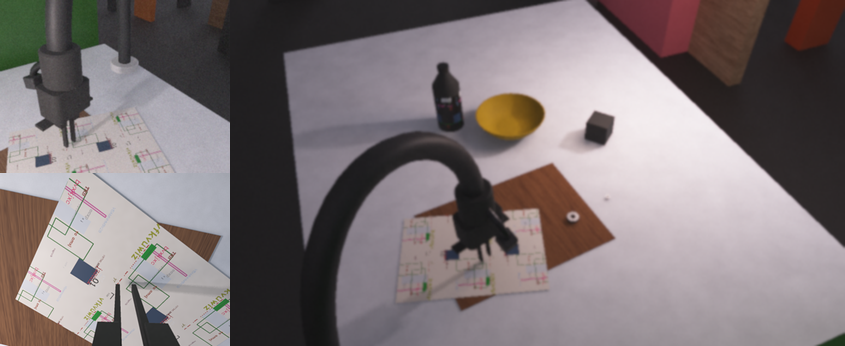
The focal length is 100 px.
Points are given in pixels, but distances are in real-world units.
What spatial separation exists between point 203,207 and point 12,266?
25.4 centimetres

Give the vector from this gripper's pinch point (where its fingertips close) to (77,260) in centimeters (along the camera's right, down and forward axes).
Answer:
(-6.4, -3.4, 0.4)

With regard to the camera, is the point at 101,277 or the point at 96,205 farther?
the point at 101,277

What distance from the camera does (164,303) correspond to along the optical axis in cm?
13.8

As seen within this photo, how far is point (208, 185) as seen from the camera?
0.100 m

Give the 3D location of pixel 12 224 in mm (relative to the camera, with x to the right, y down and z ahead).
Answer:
(-130, -44, 124)

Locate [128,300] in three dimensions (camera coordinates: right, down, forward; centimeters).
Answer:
(1.9, 5.8, 14.1)

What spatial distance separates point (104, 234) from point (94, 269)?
49 millimetres

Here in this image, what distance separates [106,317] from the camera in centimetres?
15.2

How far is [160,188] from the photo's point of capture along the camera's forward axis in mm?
103

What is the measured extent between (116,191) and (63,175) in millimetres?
61

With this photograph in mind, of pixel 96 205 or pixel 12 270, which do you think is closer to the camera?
pixel 96 205

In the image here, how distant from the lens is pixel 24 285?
14.8 centimetres

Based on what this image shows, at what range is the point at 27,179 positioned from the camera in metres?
0.111

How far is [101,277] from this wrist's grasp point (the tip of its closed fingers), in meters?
0.035

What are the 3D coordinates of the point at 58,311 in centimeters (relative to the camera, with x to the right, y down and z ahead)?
(-9.1, 8.3, 15.7)

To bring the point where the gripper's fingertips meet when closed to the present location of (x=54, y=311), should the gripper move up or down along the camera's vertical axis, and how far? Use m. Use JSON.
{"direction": "down", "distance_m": 0.046}

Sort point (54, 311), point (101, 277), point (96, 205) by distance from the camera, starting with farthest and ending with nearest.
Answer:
point (54, 311) → point (101, 277) → point (96, 205)

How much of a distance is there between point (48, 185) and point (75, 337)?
8.84 inches

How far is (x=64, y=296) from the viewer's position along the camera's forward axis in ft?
0.485

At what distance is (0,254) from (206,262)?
272 mm

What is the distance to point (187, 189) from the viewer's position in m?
0.102

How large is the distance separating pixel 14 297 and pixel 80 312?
0.108 meters

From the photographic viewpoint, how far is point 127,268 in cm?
12.8

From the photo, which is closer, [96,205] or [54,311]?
[96,205]

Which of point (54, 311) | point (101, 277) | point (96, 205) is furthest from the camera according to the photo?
point (54, 311)

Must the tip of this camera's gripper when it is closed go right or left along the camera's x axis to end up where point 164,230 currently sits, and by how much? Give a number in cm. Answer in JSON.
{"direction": "right", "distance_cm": 4.3}
